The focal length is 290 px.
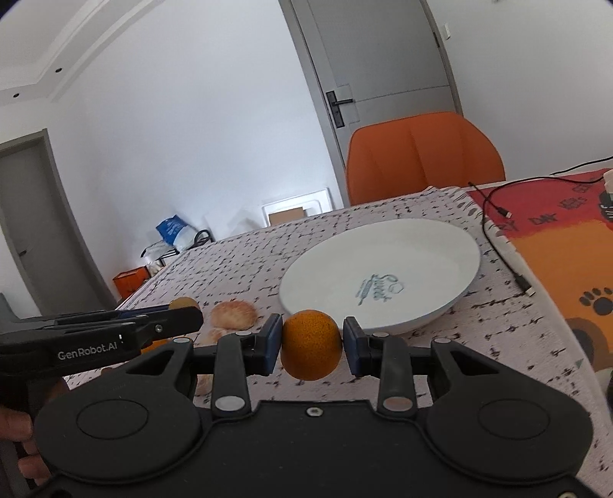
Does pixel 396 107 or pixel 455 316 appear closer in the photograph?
pixel 455 316

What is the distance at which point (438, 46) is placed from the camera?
129.8 cm

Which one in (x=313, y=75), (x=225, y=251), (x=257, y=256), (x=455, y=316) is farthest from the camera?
(x=313, y=75)

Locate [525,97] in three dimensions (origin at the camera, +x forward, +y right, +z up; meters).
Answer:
(0.739, 0.801, 0.591)

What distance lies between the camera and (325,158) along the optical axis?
174.6 centimetres

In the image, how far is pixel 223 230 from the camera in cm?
209.1

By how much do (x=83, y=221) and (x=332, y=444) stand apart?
310.2 centimetres

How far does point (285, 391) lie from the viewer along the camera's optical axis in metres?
0.211

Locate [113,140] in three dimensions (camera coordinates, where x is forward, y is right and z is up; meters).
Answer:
(1.855, -1.716, 0.962)

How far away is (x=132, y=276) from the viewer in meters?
2.217

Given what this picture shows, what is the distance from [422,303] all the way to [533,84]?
1016mm

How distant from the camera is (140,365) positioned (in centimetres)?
6.9

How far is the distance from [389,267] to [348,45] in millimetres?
1672

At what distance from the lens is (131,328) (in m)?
0.128

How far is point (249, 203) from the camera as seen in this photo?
1.966 metres

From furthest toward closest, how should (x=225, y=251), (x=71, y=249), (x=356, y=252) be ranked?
(x=71, y=249) → (x=225, y=251) → (x=356, y=252)

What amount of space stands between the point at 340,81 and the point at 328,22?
1.395 ft

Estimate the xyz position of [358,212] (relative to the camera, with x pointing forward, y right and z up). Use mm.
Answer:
(556, 85, 79)

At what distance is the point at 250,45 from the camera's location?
57.71 inches

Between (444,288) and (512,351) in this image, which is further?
(444,288)

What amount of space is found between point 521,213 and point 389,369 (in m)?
0.429

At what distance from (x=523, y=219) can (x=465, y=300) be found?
0.714 ft

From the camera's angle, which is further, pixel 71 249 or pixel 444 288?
pixel 71 249
